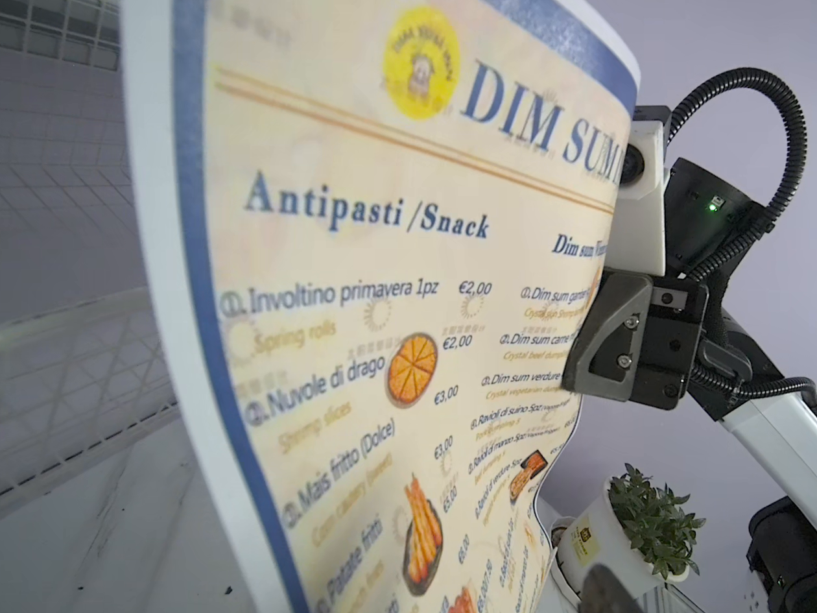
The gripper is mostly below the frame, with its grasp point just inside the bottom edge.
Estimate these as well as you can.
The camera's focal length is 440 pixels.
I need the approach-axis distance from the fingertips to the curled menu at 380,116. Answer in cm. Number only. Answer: 2.2
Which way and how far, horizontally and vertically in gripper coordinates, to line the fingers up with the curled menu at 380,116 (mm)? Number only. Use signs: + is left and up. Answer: [15, 86]
